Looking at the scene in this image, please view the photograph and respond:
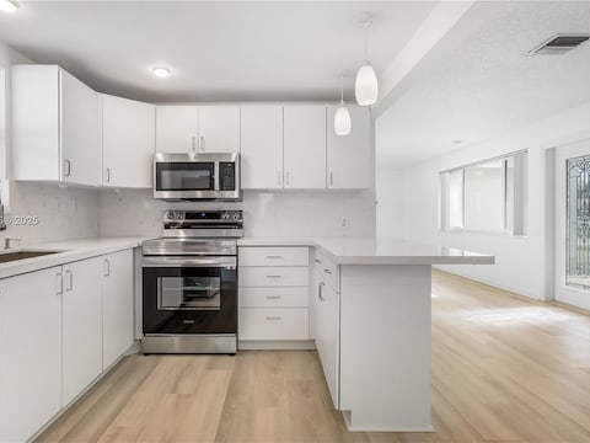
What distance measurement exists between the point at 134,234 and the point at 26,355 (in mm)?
2050

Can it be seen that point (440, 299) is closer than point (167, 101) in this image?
No

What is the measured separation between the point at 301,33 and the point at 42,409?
2.55 meters

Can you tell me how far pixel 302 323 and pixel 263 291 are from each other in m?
0.42

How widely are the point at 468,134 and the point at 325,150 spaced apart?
3.53 meters

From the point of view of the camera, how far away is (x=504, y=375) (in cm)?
258

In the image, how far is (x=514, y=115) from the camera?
472cm

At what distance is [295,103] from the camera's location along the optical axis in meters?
3.61

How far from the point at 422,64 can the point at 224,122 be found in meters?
1.71

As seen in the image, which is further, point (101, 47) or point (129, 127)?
point (129, 127)

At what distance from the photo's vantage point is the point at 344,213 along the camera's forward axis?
3673 mm

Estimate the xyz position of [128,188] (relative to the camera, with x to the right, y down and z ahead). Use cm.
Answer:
(-156, -30, 327)

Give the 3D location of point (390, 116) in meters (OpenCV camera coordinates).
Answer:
(1.21, -1.34, 4.69)

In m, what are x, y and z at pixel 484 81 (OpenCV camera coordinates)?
(1.77, -1.31, 3.49)

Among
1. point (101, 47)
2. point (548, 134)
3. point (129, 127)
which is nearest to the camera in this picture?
point (101, 47)

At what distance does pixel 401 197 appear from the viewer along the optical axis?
394 inches

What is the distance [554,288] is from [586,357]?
2299 mm

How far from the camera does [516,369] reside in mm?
2684

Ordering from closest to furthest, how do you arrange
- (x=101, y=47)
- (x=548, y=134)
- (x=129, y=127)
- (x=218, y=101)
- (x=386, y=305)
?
1. (x=386, y=305)
2. (x=101, y=47)
3. (x=129, y=127)
4. (x=218, y=101)
5. (x=548, y=134)

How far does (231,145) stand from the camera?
327 centimetres

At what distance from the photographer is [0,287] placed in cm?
138

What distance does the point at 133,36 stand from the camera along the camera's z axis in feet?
7.66

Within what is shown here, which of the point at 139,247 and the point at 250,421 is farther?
the point at 139,247
